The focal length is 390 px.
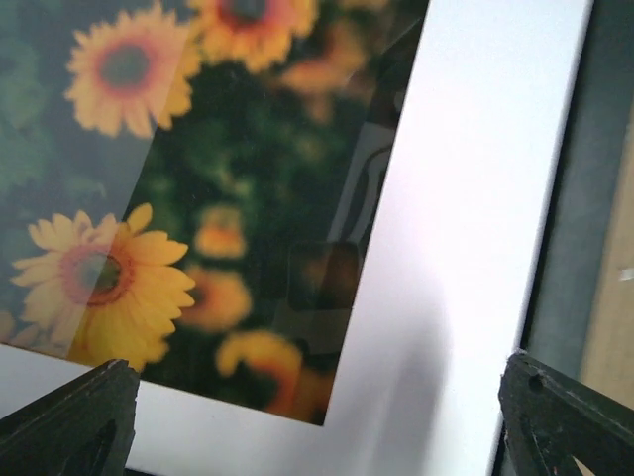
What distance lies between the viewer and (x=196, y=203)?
0.453 ft

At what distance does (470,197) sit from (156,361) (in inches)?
4.63

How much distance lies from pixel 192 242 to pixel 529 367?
108mm

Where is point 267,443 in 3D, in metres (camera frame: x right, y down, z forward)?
(-0.014, 0.059, 0.113)

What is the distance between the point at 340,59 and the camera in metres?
0.14

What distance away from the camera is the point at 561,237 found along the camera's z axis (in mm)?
118

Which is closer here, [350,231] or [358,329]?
[358,329]

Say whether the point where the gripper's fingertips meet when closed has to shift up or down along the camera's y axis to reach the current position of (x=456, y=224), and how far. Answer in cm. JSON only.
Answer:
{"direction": "up", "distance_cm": 4.0}

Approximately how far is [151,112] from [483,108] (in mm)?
114

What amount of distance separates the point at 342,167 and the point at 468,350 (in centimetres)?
7.4

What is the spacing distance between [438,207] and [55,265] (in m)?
0.13

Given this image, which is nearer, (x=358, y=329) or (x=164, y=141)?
(x=358, y=329)

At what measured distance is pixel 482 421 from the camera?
110 mm

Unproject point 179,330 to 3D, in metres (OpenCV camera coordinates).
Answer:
(-0.047, 0.031, 0.135)

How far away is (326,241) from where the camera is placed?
13.9 centimetres

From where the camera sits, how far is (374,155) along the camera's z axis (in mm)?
141

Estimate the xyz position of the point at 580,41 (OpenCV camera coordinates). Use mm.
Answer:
(85, -65, 124)

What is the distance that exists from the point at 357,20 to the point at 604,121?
9.1 cm

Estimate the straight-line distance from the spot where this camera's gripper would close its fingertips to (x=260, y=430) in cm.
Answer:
3.3

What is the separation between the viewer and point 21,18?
0.461ft

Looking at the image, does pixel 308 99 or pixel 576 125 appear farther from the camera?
pixel 308 99

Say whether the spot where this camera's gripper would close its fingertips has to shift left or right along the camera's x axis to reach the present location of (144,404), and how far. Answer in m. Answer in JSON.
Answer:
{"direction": "left", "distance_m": 0.052}

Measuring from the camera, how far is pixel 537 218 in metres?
0.12

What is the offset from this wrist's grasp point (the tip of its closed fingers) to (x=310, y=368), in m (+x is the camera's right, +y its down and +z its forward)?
(-0.002, 0.010, 0.041)

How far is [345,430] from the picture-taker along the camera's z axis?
0.11 metres
